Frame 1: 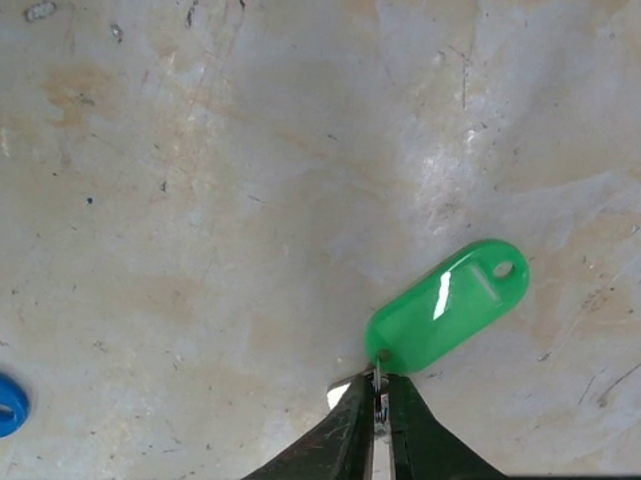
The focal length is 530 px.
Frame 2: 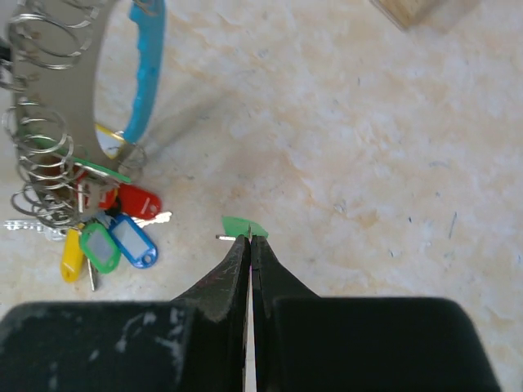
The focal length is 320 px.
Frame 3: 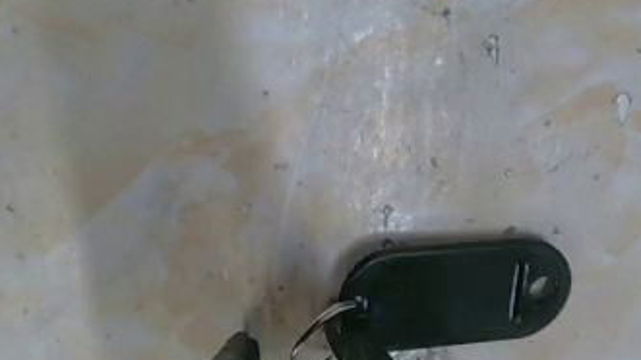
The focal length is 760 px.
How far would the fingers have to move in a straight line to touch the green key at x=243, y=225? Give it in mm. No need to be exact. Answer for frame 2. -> approx. 116 mm
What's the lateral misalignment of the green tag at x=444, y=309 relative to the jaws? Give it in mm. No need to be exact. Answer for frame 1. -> right by 16 mm
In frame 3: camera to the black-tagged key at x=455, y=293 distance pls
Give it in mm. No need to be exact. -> approx. 150 mm
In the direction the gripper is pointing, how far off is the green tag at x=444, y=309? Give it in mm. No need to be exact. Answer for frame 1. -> approx. 11 mm
